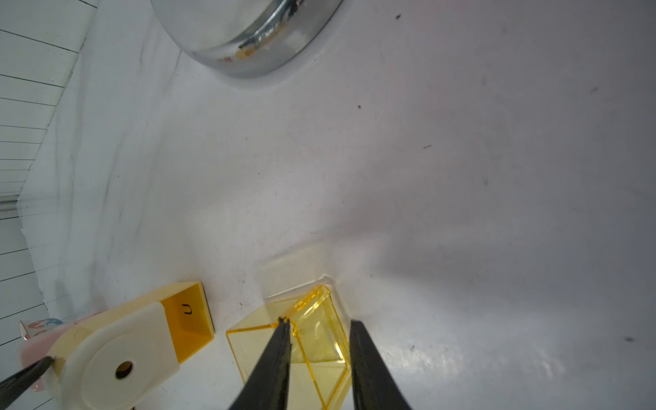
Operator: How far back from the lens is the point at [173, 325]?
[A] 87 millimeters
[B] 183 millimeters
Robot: [B] 183 millimeters
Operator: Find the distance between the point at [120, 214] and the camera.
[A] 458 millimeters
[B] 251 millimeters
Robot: [B] 251 millimeters
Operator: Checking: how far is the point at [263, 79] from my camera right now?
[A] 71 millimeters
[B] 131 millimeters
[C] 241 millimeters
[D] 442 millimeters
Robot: [B] 131 millimeters
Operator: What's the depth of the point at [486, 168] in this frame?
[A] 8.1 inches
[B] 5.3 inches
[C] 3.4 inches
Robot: [C] 3.4 inches
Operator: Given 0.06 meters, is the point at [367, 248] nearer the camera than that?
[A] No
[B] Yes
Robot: [A] No
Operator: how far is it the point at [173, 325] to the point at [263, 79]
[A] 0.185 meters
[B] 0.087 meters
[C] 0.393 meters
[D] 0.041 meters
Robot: [A] 0.185 meters
